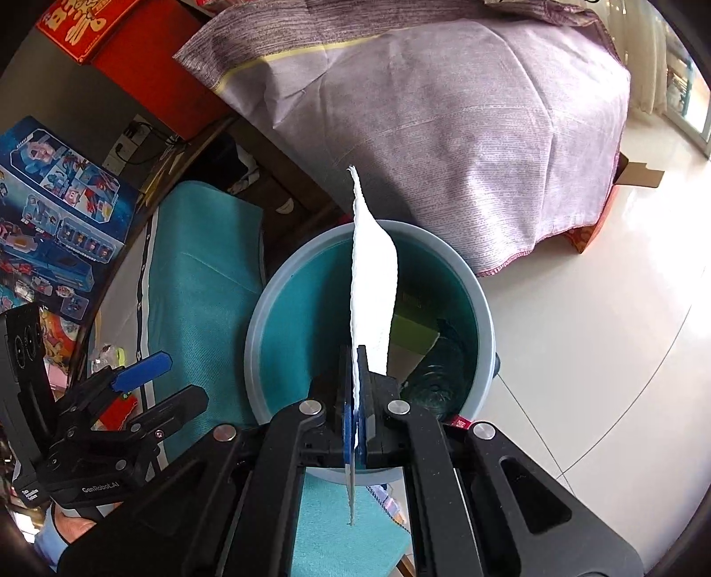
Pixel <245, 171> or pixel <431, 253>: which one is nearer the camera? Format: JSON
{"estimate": "pixel <431, 253>"}
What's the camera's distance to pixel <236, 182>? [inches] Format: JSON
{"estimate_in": 22.9}
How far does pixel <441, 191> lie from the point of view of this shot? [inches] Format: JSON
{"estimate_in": 8.4}
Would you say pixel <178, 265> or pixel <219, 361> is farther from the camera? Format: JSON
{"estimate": "pixel <178, 265>"}
